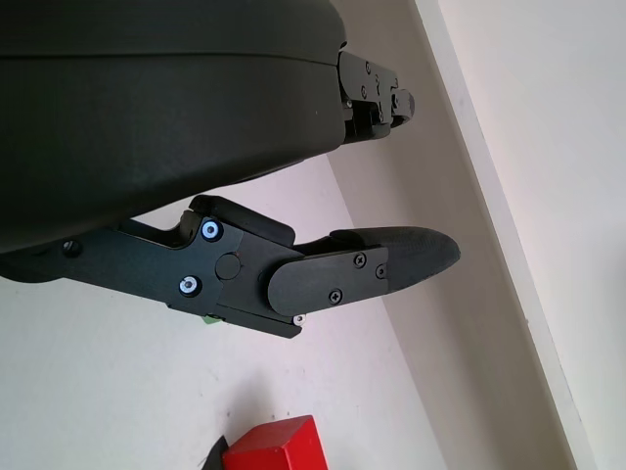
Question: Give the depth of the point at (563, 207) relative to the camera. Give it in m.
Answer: 0.503 m or so.

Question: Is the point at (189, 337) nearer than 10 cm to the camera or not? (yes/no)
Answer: No.

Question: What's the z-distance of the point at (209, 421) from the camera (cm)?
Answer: About 22.3 cm from the camera.

